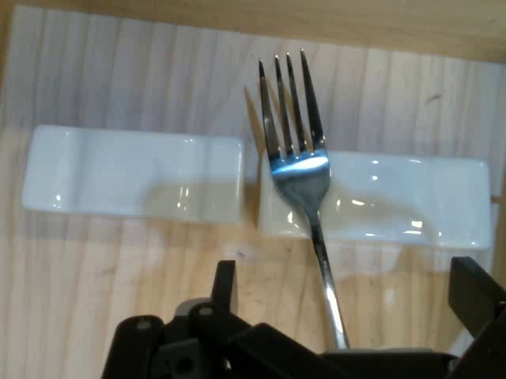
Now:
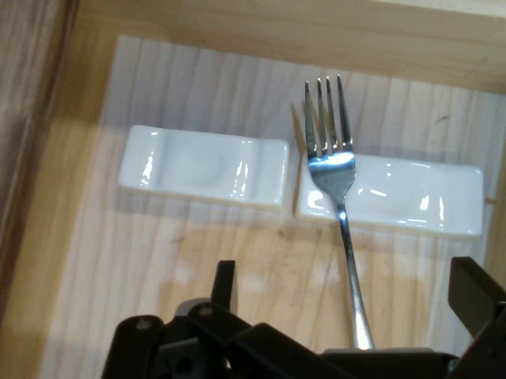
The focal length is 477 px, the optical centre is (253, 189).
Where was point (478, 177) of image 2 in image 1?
[482, 171]
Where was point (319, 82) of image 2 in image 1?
[276, 59]
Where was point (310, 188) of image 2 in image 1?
[273, 196]
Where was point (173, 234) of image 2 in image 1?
[103, 262]
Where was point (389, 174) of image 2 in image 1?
[375, 178]
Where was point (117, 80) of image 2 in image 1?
[16, 66]
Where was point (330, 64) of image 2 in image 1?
[290, 33]
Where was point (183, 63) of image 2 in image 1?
[100, 39]
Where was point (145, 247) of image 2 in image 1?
[68, 281]
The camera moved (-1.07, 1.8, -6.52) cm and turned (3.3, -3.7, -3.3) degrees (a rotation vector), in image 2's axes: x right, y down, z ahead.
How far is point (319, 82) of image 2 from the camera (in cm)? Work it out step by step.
Same point in image 1: (276, 59)
Lens distortion: small
Without the rotation = (276, 59) rotated by (-3.3, 3.7, 3.3) degrees = (313, 90)
Disparity in y = 90 - 82 = 8 px, too small to triangulate
Depth by eye ≈ 30.1 cm
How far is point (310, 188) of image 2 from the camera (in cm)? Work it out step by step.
Same point in image 1: (273, 196)
Lens distortion: small
Without the rotation = (273, 196) rotated by (-3.3, 3.7, 3.3) degrees = (303, 226)
Disparity in y = 226 - 188 = 38 px
Pixels from centre = 226 - 189 = 37 px
Depth = (focal length × move down - pixels from centre × move ahead) / disparity = (477 × 1.8 - 37 × (-6.52)) / 38 = (858.6 - (-241.24)) / 38 = 1099.84 / 38 = 28.9 cm
